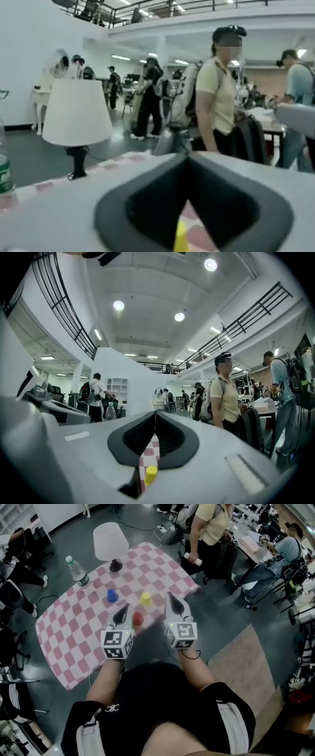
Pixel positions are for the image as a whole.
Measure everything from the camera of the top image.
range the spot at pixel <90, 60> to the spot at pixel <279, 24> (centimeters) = 553
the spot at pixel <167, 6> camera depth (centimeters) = 343
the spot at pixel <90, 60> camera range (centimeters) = 516
